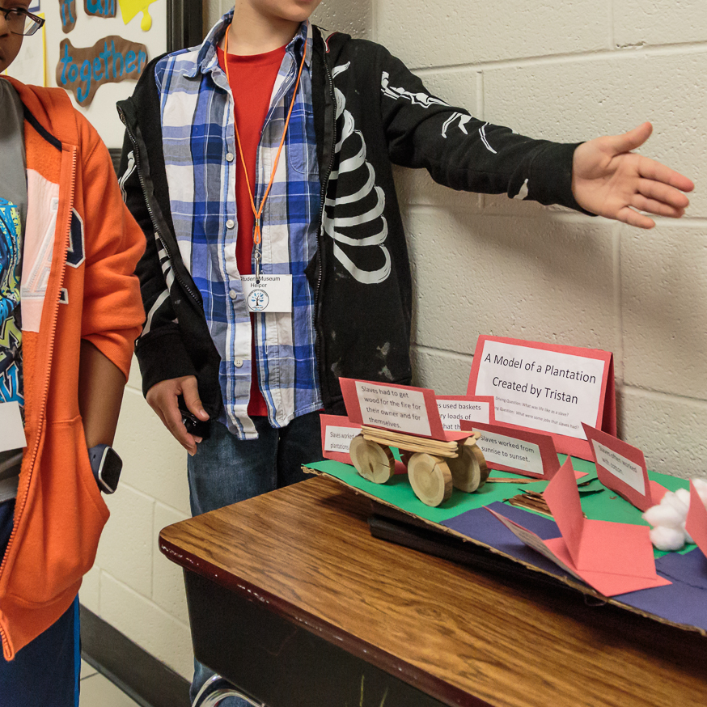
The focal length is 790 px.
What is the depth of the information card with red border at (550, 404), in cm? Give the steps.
Edges: (467, 392), (615, 392)
Real size ≈ 19.4 cm
Size in pixels = 615 - 467 = 148 px
Depth = focal length × real size / size in pixels = 790 × 19.4 / 148 = 103.6 cm
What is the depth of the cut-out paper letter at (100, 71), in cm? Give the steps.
Edges: (57, 64), (146, 64)
Real size ≈ 20.9 cm
Size in pixels = 146 - 57 = 89 px
Depth = focal length × real size / size in pixels = 790 × 20.9 / 89 = 185.5 cm
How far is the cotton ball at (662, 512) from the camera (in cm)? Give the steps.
Edges: (643, 513), (685, 519)
Real size ≈ 4.0 cm
Size in pixels = √((685 - 643)² + (519 - 513)²) = 42 px
Depth = focal length × real size / size in pixels = 790 × 4.0 / 42 = 75.2 cm
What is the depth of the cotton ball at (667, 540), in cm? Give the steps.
Edges: (650, 538), (685, 538)
Real size ≈ 3.2 cm
Size in pixels = 685 - 650 = 35 px
Depth = focal length × real size / size in pixels = 790 × 3.2 / 35 = 72.2 cm
